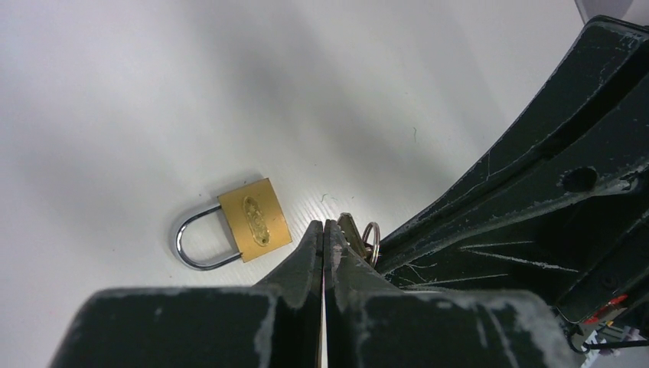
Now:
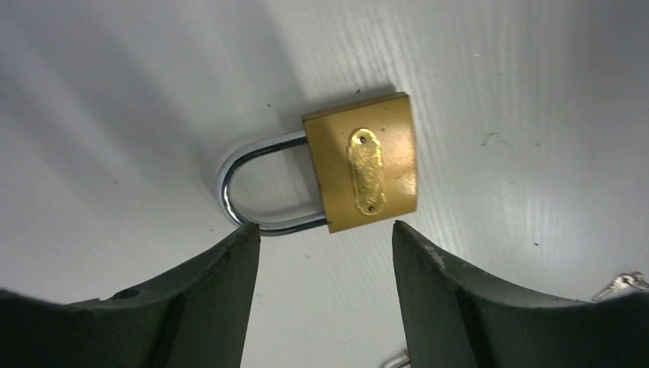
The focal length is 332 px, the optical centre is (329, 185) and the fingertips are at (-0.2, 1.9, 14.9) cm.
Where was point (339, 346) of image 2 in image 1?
out of view
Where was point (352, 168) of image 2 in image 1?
[247, 217]
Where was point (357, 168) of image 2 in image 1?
[249, 216]
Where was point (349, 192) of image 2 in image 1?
[249, 232]
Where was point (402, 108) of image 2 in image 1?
[266, 183]
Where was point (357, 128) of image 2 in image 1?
[245, 195]
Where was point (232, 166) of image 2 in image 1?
[182, 226]
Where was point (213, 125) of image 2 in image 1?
[169, 209]
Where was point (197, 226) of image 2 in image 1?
[162, 273]
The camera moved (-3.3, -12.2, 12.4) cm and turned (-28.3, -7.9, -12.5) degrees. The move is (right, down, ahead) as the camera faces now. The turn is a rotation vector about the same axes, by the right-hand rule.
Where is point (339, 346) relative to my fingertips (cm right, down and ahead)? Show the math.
In image 1: out of view, so can't triangulate
Depth ≈ 25.3 cm
Right of the camera = (x - centre x) × depth / focal length = (339 - 329) × 25.3 / 332 = 0.8 cm
Down from the camera = (y - centre y) × depth / focal length = (346 - 185) × 25.3 / 332 = 12.3 cm
From the fingertips = (right, down, depth) - fingertips = (0.8, 12.3, 25.3) - (-0.2, 1.9, 14.9) = (1.0, 10.4, 10.4) cm
Would closing now pinch that exact spot? no
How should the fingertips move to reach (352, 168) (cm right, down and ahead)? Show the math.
In image 1: (247, 217)
Lens distortion: small
Without the rotation = (247, 217) rotated by (28.3, 7.9, 12.5) degrees = (303, 33)
Disparity in y = 33 - 168 = -135 px
Pixels from centre = 33 - 185 = -152 px
Depth = (focal length × move down - pixels from centre × move ahead) / disparity = (332 × (-12.2) - (-152) × 12.4) / (-135) = (-4050.4 - (-1884.8)) / (-135) = -2165.6 / (-135) = 16.0 cm
Right of the camera = (x - centre x) × depth / focal length = (352 - 329) × 16.0 / 332 = 1.1 cm
Down from the camera = (y - centre y) × depth / focal length = (168 - 185) × 16.0 / 332 = -0.8 cm
From the fingertips = (right, down, depth) - fingertips = (1.1, -0.8, 16.0) - (-0.2, 1.9, 14.9) = (1.3, -2.7, 1.1) cm
Would closing now pinch that exact spot? no
